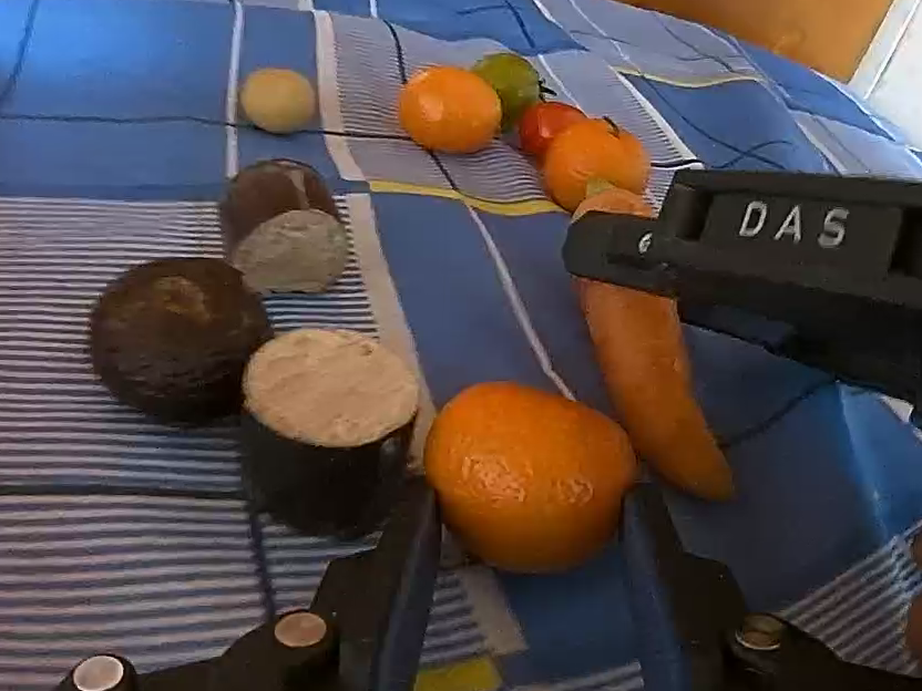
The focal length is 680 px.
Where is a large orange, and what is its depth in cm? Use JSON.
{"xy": [528, 470], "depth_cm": 11.4}
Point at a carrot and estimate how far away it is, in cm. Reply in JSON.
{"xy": [649, 370], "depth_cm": 17.3}
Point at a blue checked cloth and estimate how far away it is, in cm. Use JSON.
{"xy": [90, 82], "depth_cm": 21.0}
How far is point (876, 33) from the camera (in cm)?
68.1
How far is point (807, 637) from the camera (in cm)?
7.3
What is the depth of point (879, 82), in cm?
69.1
